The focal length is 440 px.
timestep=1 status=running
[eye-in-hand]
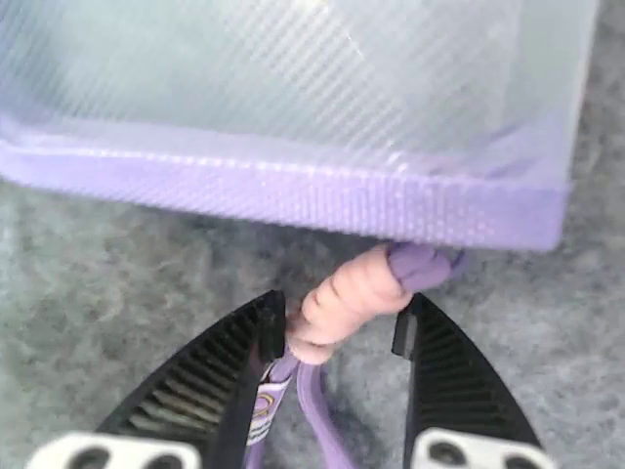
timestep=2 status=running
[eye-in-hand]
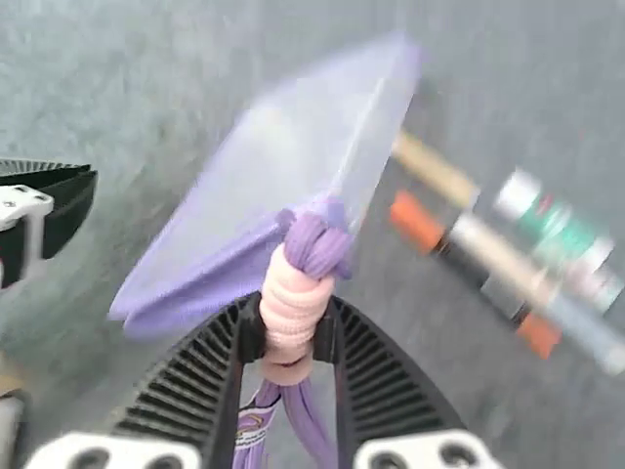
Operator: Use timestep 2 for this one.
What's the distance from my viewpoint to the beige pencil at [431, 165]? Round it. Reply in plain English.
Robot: Judging by eye, the beige pencil at [431, 165] is 32cm from the camera.
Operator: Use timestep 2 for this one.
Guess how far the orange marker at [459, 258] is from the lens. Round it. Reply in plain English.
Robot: The depth at the orange marker at [459, 258] is 30cm.
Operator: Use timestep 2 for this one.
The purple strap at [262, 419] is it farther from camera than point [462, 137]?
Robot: nope
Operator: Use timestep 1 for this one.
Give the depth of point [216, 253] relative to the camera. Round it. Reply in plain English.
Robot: The camera sees point [216, 253] at a depth of 12cm.
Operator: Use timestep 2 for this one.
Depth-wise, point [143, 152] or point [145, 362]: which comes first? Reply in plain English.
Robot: Looking at point [143, 152] and point [145, 362], what sits nearer the lens is point [145, 362].
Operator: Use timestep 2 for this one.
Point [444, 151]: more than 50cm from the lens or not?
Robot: nope
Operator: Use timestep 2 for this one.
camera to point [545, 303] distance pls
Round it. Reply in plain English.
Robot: Point [545, 303] has a depth from the camera of 29cm.
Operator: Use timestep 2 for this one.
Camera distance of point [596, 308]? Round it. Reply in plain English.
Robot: Judging by eye, point [596, 308] is 29cm from the camera.
